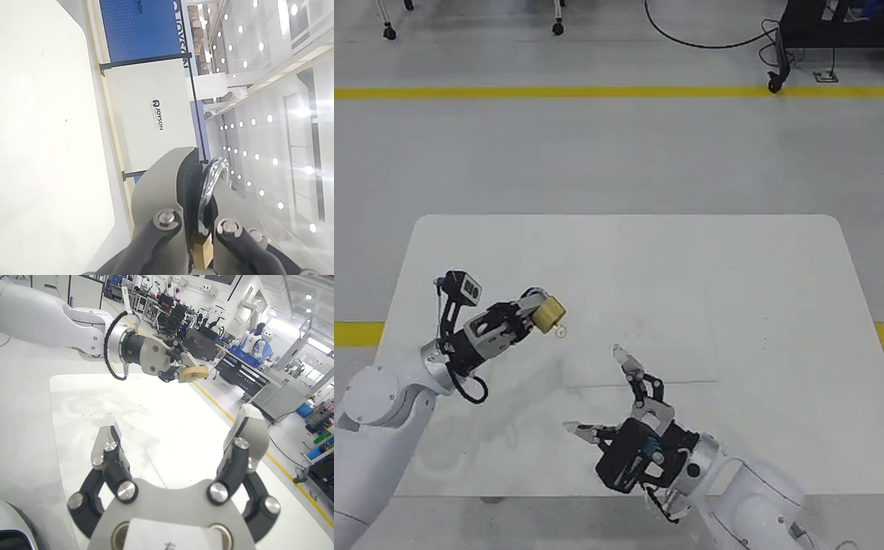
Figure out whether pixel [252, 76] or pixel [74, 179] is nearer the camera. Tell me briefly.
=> Looks like pixel [74, 179].
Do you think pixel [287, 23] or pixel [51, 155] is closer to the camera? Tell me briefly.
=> It's pixel [51, 155].
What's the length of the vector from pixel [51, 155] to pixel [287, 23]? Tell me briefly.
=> ~5.48m
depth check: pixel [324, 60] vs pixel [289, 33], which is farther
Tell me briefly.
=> Pixel [289, 33].
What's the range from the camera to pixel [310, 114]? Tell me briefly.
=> It's 4.34m away.
